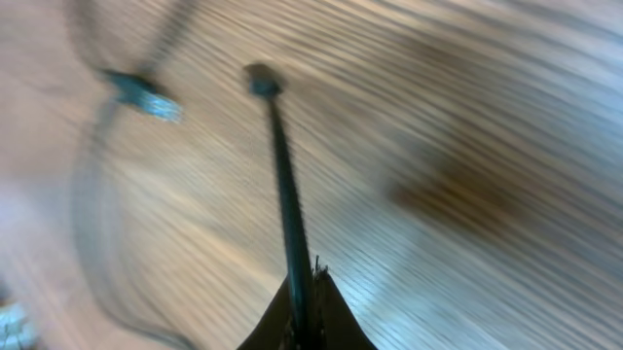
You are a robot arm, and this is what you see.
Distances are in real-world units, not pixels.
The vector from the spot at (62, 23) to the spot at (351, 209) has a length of 27.4 centimetres.
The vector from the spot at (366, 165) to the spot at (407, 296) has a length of 5.7 centimetres.
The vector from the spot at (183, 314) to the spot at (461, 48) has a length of 21.9 centimetres.
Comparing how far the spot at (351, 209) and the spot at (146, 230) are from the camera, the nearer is the spot at (351, 209).
